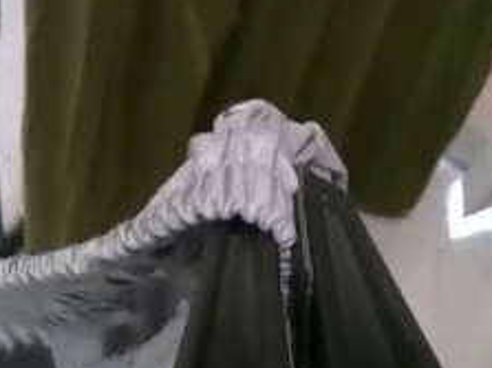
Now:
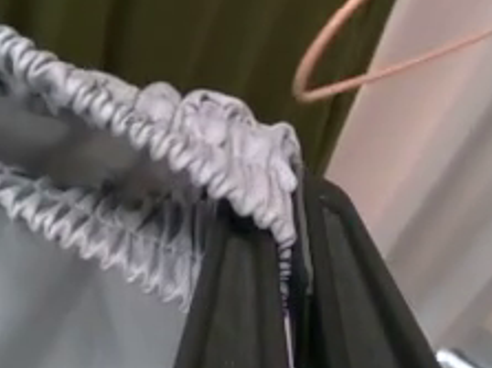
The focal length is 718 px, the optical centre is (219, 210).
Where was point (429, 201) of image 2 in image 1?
out of view
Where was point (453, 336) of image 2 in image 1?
out of view
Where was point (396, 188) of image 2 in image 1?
out of view
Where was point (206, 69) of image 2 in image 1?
out of view
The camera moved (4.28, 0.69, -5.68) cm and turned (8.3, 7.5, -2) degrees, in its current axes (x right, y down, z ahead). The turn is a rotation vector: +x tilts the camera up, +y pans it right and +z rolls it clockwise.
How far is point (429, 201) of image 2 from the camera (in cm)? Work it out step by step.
Same point in image 1: out of view, so can't triangulate
Depth by eye: about 125.2 cm
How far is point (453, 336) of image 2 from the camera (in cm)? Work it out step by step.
Same point in image 1: out of view, so can't triangulate
Depth by eye: about 136.7 cm
